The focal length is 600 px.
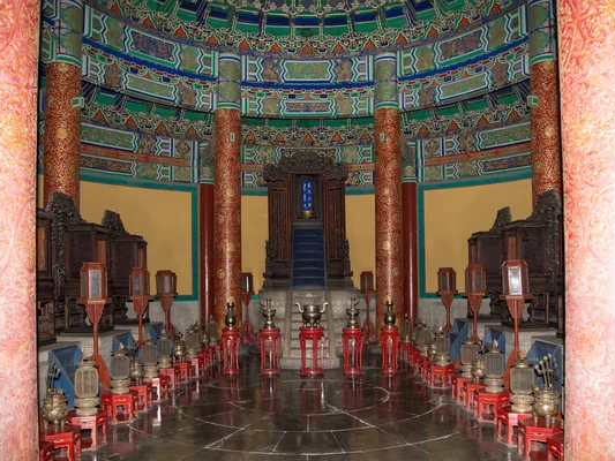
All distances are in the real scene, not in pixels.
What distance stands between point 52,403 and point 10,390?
1.38 metres

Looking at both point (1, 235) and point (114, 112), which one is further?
point (114, 112)

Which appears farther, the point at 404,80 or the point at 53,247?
the point at 404,80

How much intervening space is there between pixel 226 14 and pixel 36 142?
32.5ft

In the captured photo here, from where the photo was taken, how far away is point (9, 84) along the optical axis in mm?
3345

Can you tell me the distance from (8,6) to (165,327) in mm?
7018

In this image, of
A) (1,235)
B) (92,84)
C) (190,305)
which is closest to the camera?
(1,235)

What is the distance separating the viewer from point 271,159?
48.1 ft

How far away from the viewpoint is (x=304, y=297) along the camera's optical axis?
1157 centimetres

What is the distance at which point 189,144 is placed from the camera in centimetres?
1423

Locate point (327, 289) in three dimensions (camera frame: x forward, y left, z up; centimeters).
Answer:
(1210, -39, -119)

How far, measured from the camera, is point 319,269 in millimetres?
13794

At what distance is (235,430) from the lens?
570 centimetres

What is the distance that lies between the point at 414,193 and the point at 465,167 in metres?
1.31

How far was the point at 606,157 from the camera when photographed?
3066mm

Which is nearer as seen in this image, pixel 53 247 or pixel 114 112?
pixel 53 247

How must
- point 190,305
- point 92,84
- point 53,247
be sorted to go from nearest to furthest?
point 53,247, point 92,84, point 190,305

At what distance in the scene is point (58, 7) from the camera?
970 cm

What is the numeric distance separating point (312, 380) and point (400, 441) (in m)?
3.07

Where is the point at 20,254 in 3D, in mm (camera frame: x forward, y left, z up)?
(3352, 1581, -130)

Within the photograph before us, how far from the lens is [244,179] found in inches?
574

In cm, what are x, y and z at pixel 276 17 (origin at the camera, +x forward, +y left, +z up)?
(1294, 67, 456)

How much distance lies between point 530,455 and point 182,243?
10.7 metres
